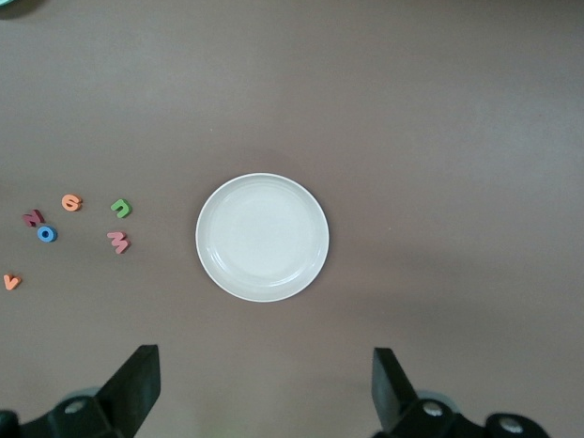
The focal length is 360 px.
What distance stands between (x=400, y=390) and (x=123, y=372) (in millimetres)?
93

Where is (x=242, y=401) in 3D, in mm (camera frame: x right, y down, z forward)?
(-86, 318, 625)

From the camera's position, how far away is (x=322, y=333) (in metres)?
0.60

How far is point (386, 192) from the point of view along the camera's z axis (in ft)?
1.81

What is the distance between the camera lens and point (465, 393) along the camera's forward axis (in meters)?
0.61

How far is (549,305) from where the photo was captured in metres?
0.58

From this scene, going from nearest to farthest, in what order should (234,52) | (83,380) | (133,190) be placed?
1. (234,52)
2. (133,190)
3. (83,380)

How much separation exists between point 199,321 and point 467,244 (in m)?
0.45

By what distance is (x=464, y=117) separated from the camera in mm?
528

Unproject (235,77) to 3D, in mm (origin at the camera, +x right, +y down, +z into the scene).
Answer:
(-82, -204, 525)

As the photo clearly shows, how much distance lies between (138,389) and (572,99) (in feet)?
2.13

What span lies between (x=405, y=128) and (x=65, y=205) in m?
0.53

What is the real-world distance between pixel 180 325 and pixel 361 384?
32.2cm

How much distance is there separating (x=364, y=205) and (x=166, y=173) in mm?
306

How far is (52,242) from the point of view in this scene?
57.8cm

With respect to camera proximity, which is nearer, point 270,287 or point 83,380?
point 270,287

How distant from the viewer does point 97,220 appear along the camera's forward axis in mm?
570

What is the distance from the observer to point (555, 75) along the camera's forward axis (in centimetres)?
51.5

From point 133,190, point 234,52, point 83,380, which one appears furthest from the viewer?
point 83,380

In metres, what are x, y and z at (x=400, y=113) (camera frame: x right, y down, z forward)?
(0.158, -0.154, 0.529)

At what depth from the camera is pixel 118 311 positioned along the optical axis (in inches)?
23.59

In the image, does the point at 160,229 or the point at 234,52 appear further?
the point at 160,229
